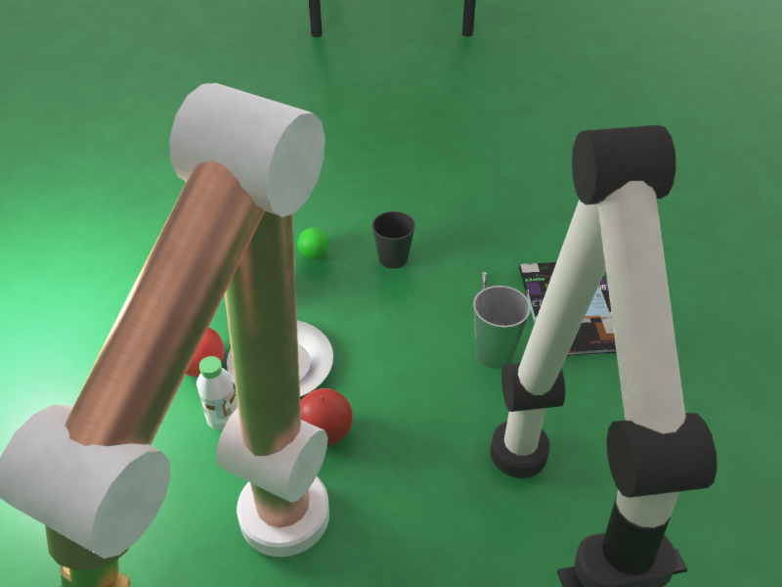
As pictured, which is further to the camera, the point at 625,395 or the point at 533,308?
the point at 533,308

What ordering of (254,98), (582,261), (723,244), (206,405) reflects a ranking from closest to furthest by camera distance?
(254,98) < (582,261) < (206,405) < (723,244)

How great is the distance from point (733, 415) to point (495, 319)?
15.28 inches

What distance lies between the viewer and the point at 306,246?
1.442 m

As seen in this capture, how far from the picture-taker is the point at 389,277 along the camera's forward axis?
1.447 metres

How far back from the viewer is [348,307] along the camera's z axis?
1.396 m

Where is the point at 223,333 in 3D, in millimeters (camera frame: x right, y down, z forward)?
(-278, 66, 1355)

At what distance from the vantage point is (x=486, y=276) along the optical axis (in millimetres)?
1445

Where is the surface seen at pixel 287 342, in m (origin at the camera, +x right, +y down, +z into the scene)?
(-0.108, 0.052, 0.853)

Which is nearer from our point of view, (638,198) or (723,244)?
(638,198)

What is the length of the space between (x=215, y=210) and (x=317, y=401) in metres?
0.532

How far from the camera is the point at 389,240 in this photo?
1.400m

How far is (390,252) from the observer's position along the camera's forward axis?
4.682 feet

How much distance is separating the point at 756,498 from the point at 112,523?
2.914ft

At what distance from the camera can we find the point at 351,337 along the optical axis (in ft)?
4.427

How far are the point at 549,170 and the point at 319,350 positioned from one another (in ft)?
2.159

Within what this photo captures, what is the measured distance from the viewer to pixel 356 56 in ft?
6.495

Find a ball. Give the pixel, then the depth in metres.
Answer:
(313, 243), 1.439 metres
